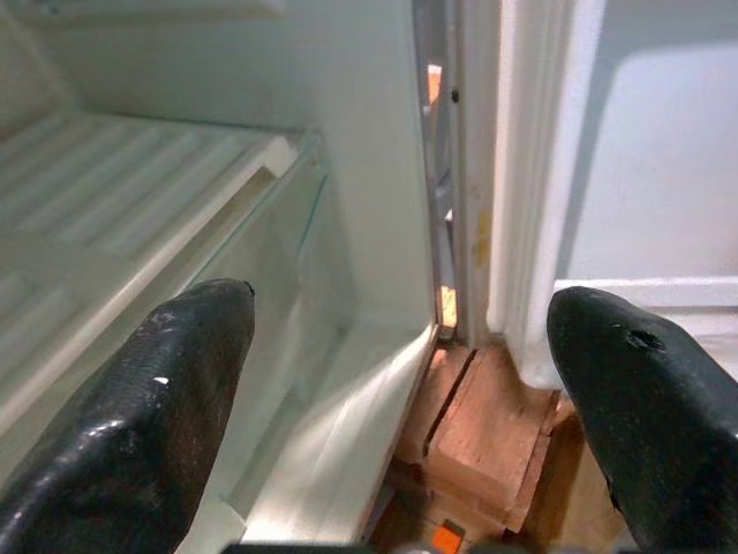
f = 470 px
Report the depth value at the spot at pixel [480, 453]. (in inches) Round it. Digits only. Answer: 18
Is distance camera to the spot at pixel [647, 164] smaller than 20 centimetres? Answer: No
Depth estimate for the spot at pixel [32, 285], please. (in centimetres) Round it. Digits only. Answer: 24
